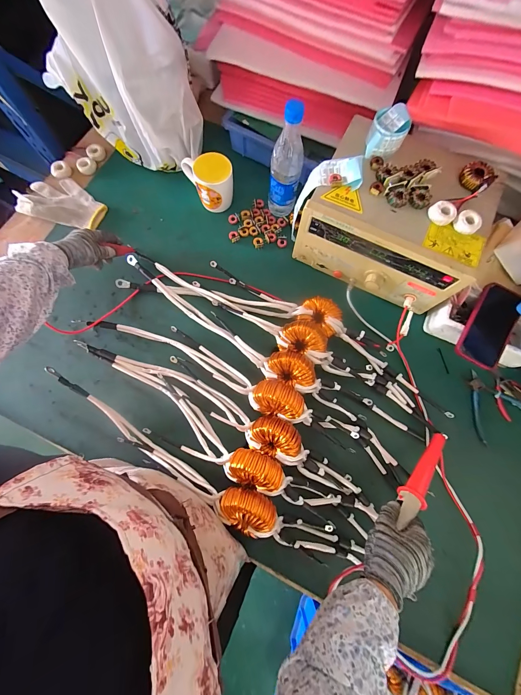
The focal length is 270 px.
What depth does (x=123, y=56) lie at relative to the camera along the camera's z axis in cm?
45.8

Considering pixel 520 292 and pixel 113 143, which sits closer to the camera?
pixel 520 292

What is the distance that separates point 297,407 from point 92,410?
40.8 cm

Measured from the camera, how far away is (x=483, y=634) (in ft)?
1.528

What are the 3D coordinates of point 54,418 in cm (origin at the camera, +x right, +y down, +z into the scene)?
(-40.8, 14.0, 53.7)

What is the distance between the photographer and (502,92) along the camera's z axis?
45.6cm

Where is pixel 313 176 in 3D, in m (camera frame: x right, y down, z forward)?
(0.101, -0.323, 0.514)

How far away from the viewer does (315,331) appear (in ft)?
1.669

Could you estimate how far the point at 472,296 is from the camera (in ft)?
1.837

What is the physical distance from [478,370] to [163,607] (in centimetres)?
67.5

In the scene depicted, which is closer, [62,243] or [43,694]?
[43,694]

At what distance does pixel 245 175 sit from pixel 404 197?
40.5 cm

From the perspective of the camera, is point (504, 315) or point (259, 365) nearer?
point (259, 365)

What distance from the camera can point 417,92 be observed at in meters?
0.516

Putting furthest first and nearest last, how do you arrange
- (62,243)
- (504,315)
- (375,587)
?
(504,315)
(62,243)
(375,587)

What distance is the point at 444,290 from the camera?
51.2 cm

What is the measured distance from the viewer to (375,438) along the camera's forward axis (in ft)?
1.744

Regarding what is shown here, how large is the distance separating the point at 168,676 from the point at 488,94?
82.2 centimetres

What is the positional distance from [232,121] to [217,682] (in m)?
0.911

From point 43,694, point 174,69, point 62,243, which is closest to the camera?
point 43,694

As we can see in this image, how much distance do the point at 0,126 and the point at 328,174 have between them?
1.143 metres

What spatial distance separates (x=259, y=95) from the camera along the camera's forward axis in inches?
23.85

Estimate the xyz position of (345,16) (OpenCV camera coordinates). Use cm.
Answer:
(15.6, -60.4, 49.6)
